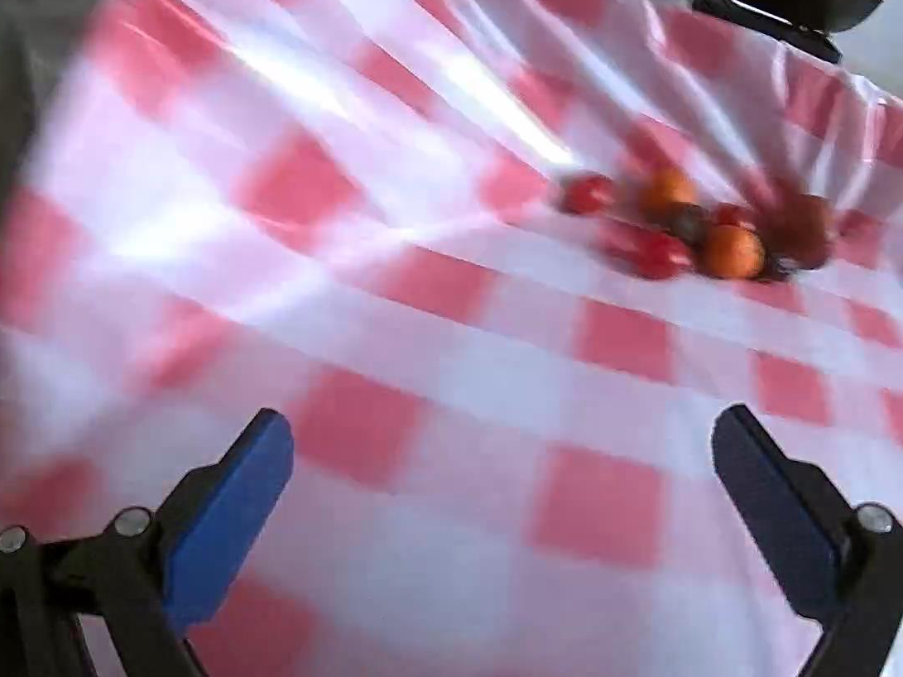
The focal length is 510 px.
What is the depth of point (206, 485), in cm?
7.5
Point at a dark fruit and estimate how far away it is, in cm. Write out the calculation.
Pixel: (587, 194)
Edges: (563, 194), (615, 194)
Size in the image = 615 − 563 = 52 px
True size ≈ 4.0 cm
Depth = focal length × true size ÷ size in the image = 510 × 4.0 ÷ 52 = 39.2 cm
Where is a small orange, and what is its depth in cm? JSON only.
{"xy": [734, 253], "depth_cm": 33.3}
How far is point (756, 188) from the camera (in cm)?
40.9
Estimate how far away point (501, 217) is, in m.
0.361
